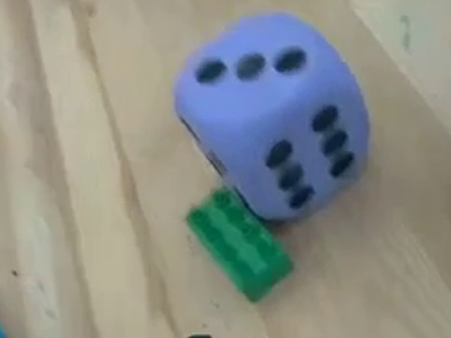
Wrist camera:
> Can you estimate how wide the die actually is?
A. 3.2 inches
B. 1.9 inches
A
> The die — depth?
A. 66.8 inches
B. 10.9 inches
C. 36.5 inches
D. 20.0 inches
B
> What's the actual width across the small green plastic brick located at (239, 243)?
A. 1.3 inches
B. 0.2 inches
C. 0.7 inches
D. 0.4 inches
A
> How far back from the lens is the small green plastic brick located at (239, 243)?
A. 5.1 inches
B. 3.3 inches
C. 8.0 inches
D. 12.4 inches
D
